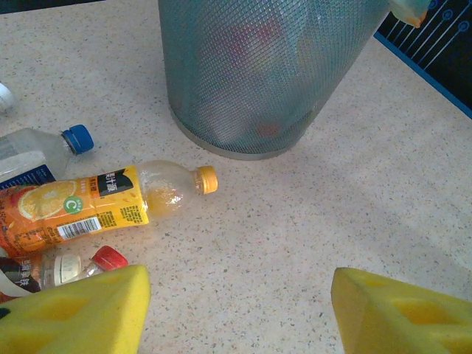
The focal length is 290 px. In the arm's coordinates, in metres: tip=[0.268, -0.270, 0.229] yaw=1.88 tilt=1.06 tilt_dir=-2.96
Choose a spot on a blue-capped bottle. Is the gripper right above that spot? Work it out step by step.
Blue-capped bottle: at (35, 156)
Spot straight below the gripper: (192, 333)
Error right in the picture ≈ -0.171 m
Error up in the picture ≈ 0.146 m
Picture right, in the arm's axes = (cos(yaw), sin(yaw)) = (cos(1.88), sin(1.88)) = (-0.304, 0.953)
Picture up, in the arm's axes = (-sin(yaw), cos(yaw)) = (-0.953, -0.304)
Move = error right * picture right + error up * picture up = -0.171 * (-0.304, 0.953) + 0.146 * (-0.953, -0.304) = (-0.087, -0.207) m
Goal = tip + move = (0.268, -0.270) + (-0.087, -0.207) = (0.181, -0.477) m
Length of the move = sqrt((-0.087)^2 + (-0.207)^2) = 0.225 m
Lined up (within 0.02 m)? 0.225 >= 0.02, so no
